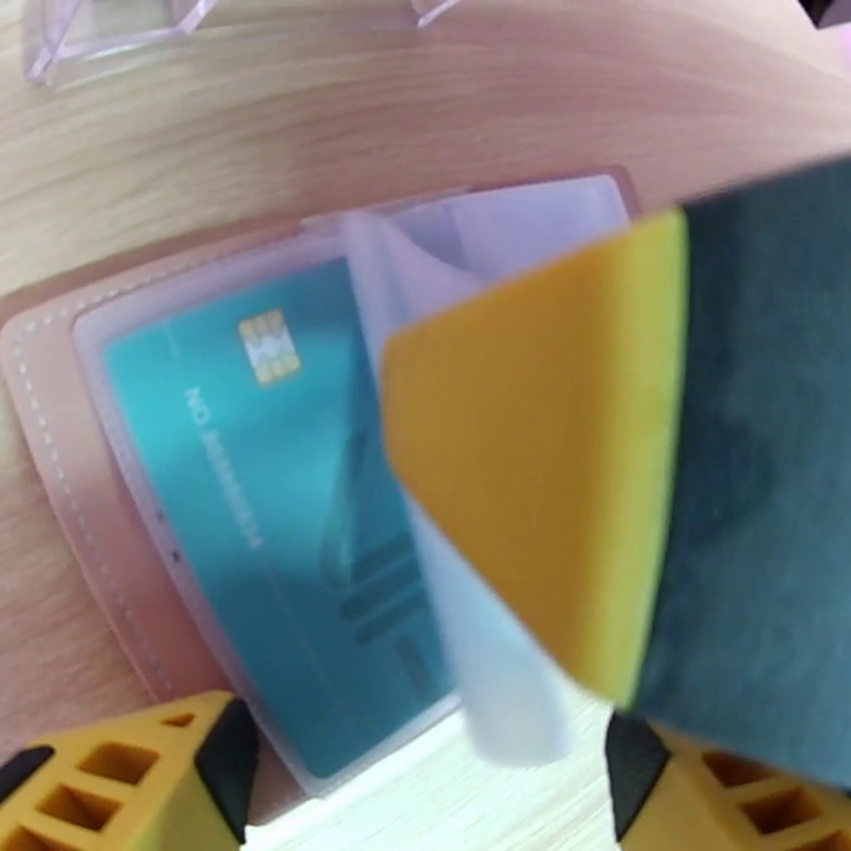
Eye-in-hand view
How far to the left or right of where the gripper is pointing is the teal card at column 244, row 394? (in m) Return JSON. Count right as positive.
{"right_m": -0.033}

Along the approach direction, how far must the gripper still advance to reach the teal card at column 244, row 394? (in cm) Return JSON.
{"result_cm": 3.3}

